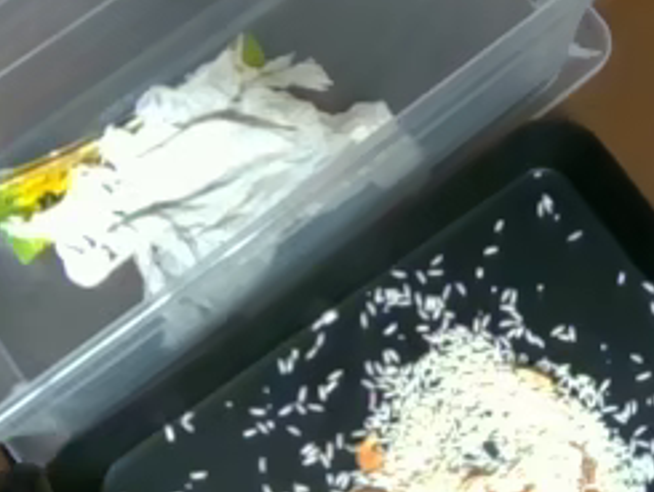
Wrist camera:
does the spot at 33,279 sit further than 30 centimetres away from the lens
Yes
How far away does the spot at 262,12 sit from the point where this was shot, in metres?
Roughly 0.427 metres.
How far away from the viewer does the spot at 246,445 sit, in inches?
The spot at 246,445 sits about 15.3 inches away.
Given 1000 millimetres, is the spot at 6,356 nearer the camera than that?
Yes
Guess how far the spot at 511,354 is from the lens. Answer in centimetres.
About 38.1 centimetres.
